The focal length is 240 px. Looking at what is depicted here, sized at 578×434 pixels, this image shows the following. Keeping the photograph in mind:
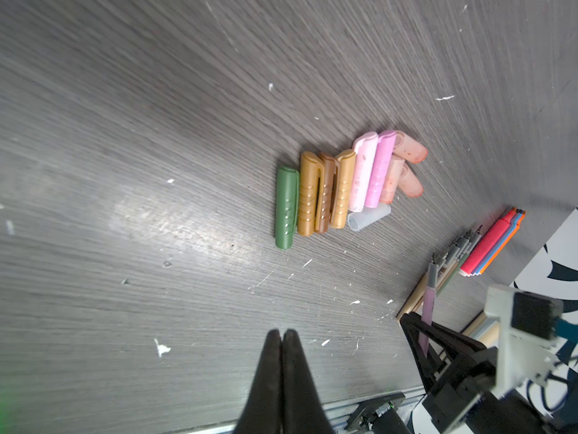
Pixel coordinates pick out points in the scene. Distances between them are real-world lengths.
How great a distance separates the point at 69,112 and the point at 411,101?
0.700ft

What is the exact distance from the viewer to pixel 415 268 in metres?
0.33

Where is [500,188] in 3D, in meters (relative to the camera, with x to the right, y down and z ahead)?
(0.292, -0.038, 0.347)

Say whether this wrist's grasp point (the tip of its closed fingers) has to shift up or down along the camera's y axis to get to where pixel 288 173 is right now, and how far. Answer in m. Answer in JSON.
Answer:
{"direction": "up", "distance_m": 0.073}

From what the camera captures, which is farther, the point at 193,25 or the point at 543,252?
the point at 543,252

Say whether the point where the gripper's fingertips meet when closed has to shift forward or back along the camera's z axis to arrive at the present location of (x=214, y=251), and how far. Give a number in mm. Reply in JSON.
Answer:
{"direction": "forward", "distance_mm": 69}

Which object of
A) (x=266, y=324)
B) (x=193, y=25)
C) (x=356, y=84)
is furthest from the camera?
(x=266, y=324)

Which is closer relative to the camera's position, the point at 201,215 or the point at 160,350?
the point at 201,215

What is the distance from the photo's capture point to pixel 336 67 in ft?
0.48

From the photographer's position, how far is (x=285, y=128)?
0.15 metres

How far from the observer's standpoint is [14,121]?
91mm

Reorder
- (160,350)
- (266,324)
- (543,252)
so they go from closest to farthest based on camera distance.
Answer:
(160,350) < (266,324) < (543,252)

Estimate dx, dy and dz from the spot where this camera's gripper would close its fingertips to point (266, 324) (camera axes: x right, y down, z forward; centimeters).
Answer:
(-1.7, 4.7, 13.5)

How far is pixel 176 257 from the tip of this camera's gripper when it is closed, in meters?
0.09

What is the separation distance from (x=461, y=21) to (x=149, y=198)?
0.794 feet

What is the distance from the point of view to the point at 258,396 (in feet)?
0.21

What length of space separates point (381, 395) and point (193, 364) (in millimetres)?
488

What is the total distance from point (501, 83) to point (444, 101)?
0.274 ft

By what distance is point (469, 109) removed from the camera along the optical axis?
229 millimetres

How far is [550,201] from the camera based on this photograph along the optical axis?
0.49 metres

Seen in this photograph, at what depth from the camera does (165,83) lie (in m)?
0.11

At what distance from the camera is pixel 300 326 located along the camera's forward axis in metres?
0.26

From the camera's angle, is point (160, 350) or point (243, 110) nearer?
point (243, 110)

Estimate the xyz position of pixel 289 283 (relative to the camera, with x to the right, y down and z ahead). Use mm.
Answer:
(0, 56, 220)

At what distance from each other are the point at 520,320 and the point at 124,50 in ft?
1.12

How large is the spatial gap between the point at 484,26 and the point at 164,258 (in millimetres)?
285

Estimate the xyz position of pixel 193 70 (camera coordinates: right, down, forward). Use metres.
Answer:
(-0.046, -0.065, 0.112)
